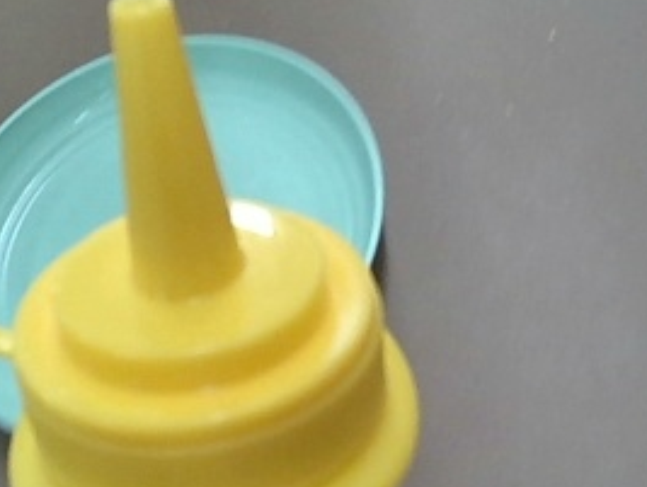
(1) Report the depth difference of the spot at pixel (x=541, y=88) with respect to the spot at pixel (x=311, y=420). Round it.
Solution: About 33 centimetres
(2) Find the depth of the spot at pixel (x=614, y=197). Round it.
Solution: About 38 centimetres
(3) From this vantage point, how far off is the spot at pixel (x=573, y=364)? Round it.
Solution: About 35 centimetres
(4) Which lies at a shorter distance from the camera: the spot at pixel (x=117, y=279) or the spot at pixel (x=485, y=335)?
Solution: The spot at pixel (x=117, y=279)
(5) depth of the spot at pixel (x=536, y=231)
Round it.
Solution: About 38 centimetres
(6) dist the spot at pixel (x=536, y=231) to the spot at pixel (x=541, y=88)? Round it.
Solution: About 7 centimetres
